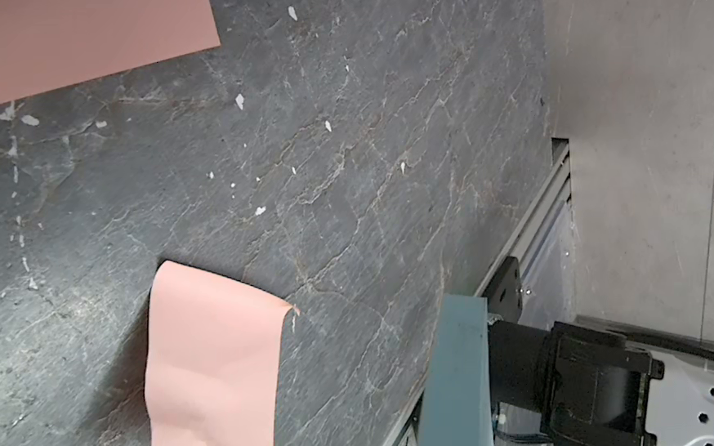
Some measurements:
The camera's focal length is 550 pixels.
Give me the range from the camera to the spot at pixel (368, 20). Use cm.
About 30.5 centimeters
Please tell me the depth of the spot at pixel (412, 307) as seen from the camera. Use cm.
About 38.6 centimeters
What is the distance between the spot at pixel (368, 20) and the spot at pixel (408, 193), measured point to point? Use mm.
About 108 millimeters
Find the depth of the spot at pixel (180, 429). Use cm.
About 21.5 centimeters
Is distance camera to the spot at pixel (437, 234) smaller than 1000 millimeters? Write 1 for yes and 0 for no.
1
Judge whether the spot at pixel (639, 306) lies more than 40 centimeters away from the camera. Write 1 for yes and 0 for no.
1
